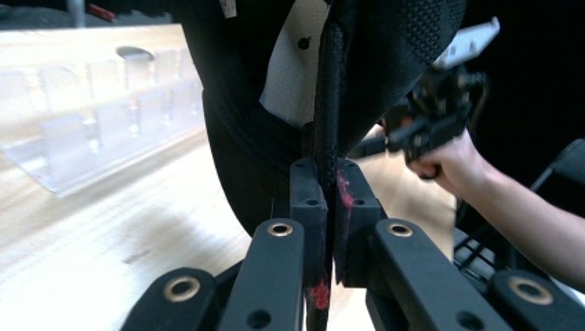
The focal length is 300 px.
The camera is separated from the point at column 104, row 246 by twenty-two centimetres.
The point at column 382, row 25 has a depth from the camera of nine centimetres.
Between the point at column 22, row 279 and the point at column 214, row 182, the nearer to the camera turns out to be the point at column 22, row 279.
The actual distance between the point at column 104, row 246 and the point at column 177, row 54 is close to twenty-four centimetres.
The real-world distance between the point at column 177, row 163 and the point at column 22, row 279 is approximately fifteen centimetres.
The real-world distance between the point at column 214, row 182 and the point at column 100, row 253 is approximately twelve centimetres.
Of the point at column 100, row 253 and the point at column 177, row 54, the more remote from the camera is the point at column 177, row 54.
